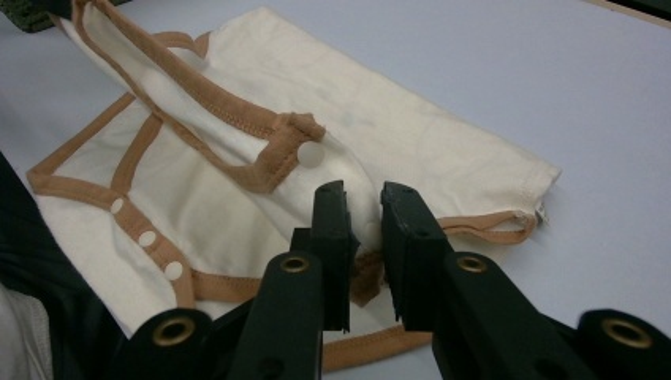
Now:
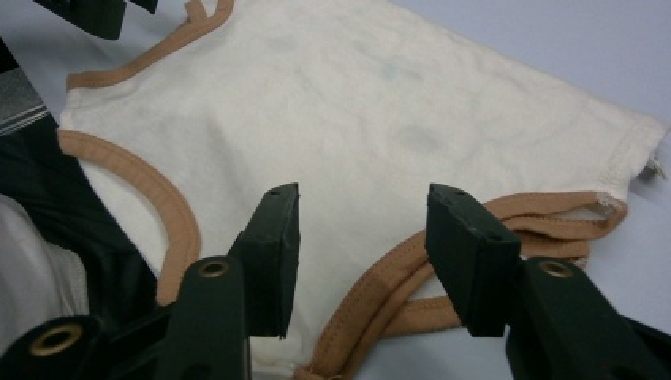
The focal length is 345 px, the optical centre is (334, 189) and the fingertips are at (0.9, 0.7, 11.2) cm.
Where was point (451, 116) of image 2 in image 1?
[400, 155]
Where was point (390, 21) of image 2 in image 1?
[348, 70]
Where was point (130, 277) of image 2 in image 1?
[92, 320]
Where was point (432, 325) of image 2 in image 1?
[362, 358]
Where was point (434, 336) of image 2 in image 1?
[361, 369]
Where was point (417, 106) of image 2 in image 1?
[371, 147]
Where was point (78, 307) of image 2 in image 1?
[41, 353]
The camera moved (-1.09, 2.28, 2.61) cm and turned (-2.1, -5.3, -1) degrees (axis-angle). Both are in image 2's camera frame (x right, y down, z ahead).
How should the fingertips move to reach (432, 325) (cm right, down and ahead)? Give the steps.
In image 1: (362, 358)
Lens distortion: small
Corrected for the turn = (362, 358) rotated by (2.1, 5.3, 1) degrees = (391, 345)
Disparity in x = 391 - 432 = -41 px
Pixels from centre = 391 - 334 = 57 px
Depth = (focal length * move right - pixels from centre * move ahead) / disparity = (345 * (-1.09) - 57 * 2.61) / (-41) = (-376.05 - 148.77) / (-41) = -524.82 / (-41) = 12.8 cm
Right of the camera = (x - centre x) * depth / focal length = (432 - 334) * 12.8 / 345 = 3.6 cm
Down from the camera = (y - centre y) * depth / focal length = (325 - 189) * 12.8 / 345 = 5.0 cm
Offset = (right, down, depth) - fingertips = (3.6, 5.0, 12.8) - (0.9, 0.7, 11.2) = (2.7, 4.3, 1.6) cm
If I closed now, would that point be between the fingertips? no
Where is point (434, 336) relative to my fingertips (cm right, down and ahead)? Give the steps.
In image 1: (361, 369)
Lens distortion: small
Corrected for the turn = (361, 369) rotated by (2.1, 5.3, 1) degrees = (390, 356)
Disparity in x = 390 - 434 = -44 px
Pixels from centre = 390 - 334 = 56 px
Depth = (focal length * move right - pixels from centre * move ahead) / disparity = (345 * (-1.09) - 56 * 2.61) / (-44) = (-376.05 - 146.16) / (-44) = -522.21 / (-44) = 11.9 cm
Right of the camera = (x - centre x) * depth / focal length = (434 - 334) * 11.9 / 345 = 3.4 cm
Down from the camera = (y - centre y) * depth / focal length = (336 - 189) * 11.9 / 345 = 5.1 cm
Offset = (right, down, depth) - fingertips = (3.4, 5.1, 11.9) - (0.9, 0.7, 11.2) = (2.5, 4.4, 0.7) cm
If I closed now, would that point be between the fingertips? no
